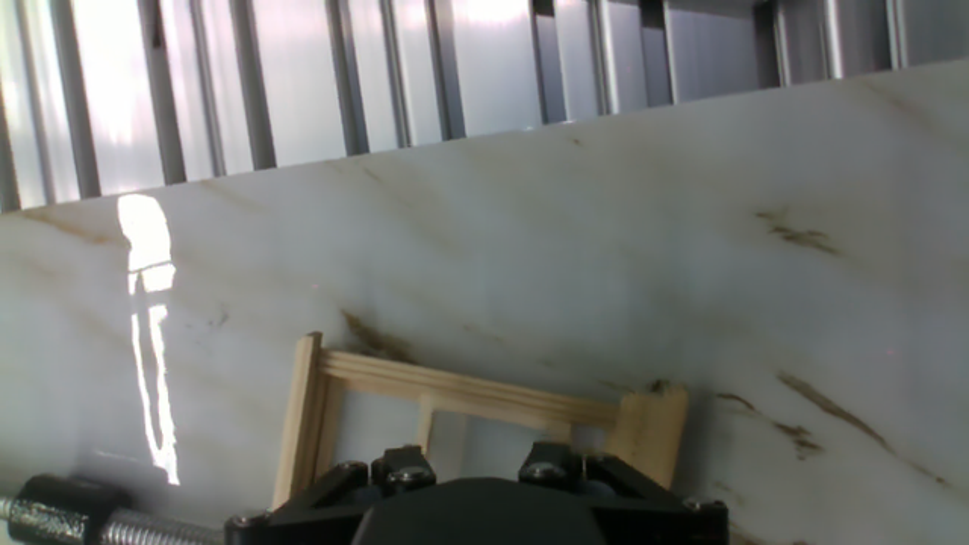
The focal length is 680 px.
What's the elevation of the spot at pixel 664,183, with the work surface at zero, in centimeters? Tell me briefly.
Relative to the work surface, the height of the spot at pixel 664,183 is 0.0cm.
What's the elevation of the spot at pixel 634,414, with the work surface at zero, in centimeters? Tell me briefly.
Relative to the work surface, the height of the spot at pixel 634,414 is 1.8cm.
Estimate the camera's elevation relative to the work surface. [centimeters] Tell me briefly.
The lens's height over the work surface is 26.8cm.
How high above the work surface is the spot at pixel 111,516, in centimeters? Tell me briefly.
Measured up from the work surface, the spot at pixel 111,516 is at 1.6cm.
